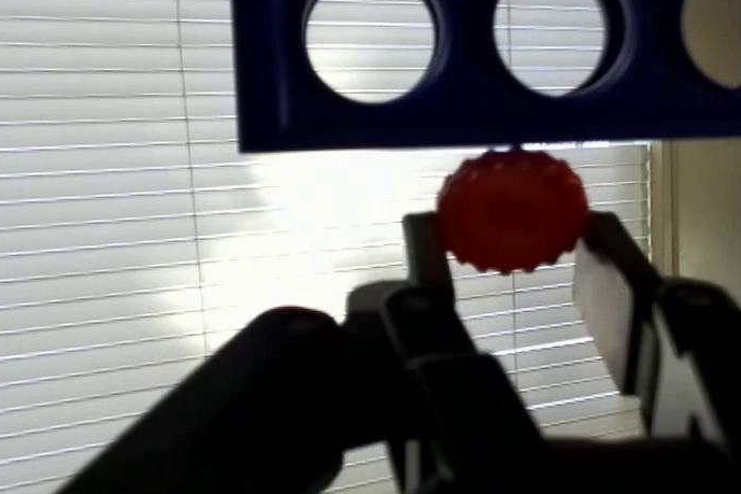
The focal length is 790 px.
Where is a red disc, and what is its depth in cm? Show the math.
Pixel: (512, 198)
Opposite edges: (439, 218), (586, 203)
Apparent span = sqrt((586 - 439)^2 + (218 - 203)^2) = 148 px
True span ≈ 2.9 cm
Depth = focal length * true span / apparent span = 790 * 2.9 / 148 = 15.5 cm
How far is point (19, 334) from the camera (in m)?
0.654
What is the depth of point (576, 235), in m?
0.159
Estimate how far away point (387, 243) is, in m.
0.780
